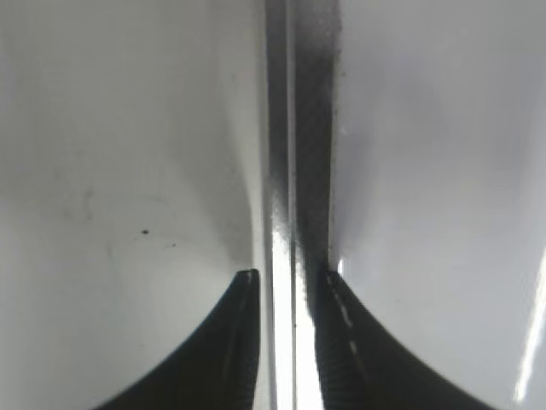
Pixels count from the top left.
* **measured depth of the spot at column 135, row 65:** 9.9 cm.
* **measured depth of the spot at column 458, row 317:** 12.6 cm.
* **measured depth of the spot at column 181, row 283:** 12.3 cm.
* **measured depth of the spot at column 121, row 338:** 13.1 cm.
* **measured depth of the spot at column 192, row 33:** 9.4 cm.
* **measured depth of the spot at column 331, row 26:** 9.0 cm.
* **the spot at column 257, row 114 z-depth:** 10.1 cm.
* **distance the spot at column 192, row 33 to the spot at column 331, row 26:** 3.1 cm.
